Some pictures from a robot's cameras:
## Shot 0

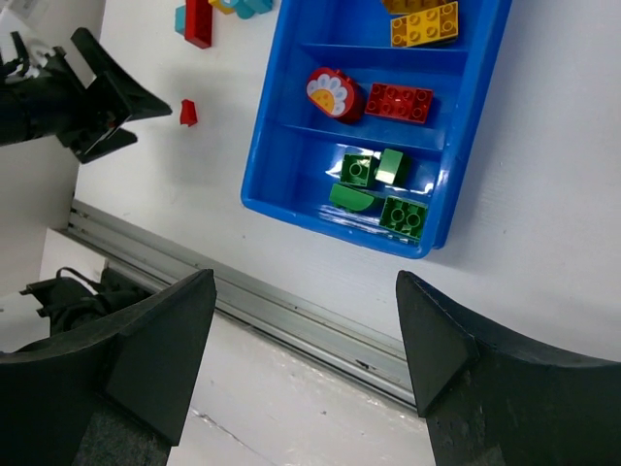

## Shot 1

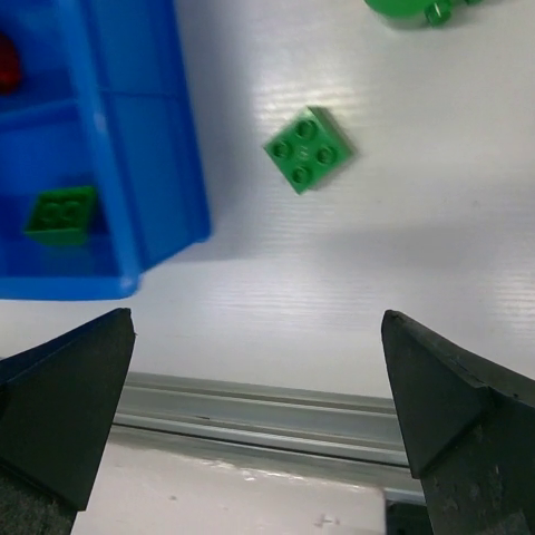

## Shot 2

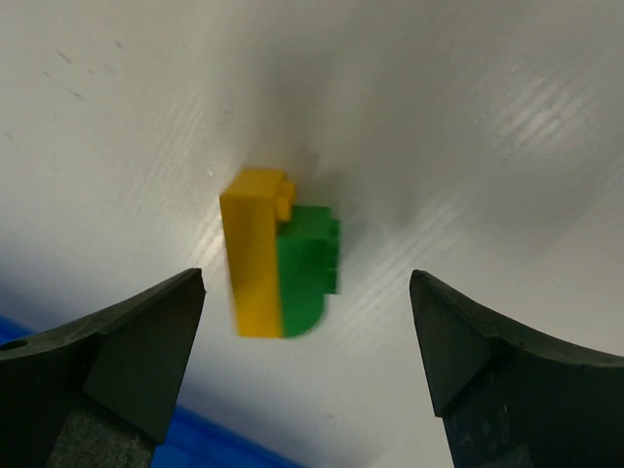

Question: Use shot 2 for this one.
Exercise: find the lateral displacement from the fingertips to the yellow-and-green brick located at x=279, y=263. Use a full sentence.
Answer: Measured left/right from the fingertips, the yellow-and-green brick located at x=279, y=263 sits 0.9 centimetres left.

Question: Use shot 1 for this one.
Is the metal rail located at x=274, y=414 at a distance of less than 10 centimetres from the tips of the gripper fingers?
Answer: No.

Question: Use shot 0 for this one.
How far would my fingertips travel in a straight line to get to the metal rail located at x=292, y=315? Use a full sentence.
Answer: The distance from the fingertips to the metal rail located at x=292, y=315 is 33.0 centimetres.

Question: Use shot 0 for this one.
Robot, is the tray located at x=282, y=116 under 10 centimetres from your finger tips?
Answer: No.

